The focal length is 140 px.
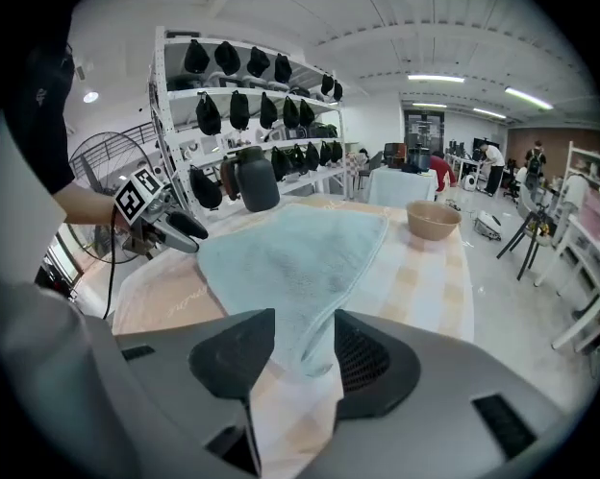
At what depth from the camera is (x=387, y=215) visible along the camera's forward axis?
1.078ft

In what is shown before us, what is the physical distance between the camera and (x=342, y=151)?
166.7cm

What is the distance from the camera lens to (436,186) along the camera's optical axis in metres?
0.961

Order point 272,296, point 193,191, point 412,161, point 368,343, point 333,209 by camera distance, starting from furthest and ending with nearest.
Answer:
point 412,161 → point 193,191 → point 333,209 → point 272,296 → point 368,343

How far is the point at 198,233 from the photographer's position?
298 millimetres

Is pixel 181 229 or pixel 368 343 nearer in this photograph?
pixel 368 343

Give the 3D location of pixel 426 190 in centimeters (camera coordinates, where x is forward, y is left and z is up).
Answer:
(99.3, -111.8, 43.9)

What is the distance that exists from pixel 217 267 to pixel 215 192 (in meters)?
0.660

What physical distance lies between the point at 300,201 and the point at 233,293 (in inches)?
15.90

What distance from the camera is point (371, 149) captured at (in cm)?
385.2

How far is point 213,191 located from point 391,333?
91.7cm

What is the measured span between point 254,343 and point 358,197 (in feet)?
8.898

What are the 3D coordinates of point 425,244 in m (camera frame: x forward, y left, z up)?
(0.215, -0.231, -0.009)

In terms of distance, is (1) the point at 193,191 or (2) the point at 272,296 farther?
(1) the point at 193,191

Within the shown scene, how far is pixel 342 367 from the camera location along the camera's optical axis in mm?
86

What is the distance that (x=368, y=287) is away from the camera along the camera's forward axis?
178 millimetres

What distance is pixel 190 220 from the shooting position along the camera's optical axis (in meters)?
0.286

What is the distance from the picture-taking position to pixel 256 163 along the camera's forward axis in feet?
1.394

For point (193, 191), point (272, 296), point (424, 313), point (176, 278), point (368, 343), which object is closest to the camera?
point (368, 343)

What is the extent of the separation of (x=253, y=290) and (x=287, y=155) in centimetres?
121.7

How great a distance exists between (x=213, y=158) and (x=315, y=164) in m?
0.935

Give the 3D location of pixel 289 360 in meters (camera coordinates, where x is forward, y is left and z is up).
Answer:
(0.122, 0.011, -0.123)
